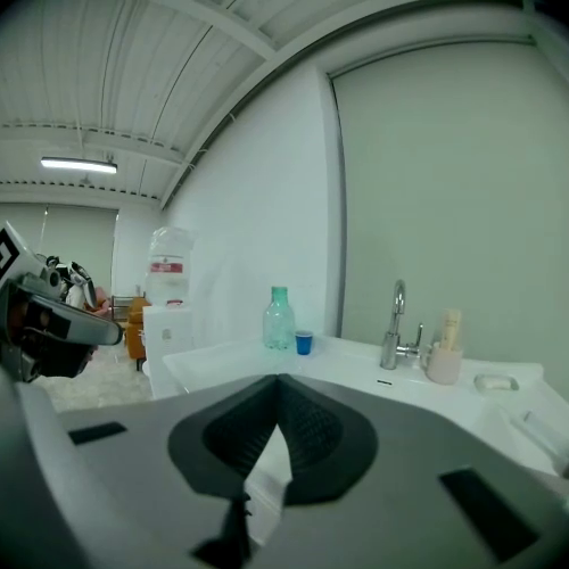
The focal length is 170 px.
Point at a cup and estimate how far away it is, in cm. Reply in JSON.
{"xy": [303, 341], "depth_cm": 58.5}
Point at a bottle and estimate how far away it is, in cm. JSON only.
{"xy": [277, 319], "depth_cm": 63.7}
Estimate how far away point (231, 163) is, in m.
1.259
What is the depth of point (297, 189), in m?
0.751
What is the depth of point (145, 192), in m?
3.044
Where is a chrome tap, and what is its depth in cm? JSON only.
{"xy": [389, 349], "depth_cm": 42.6}
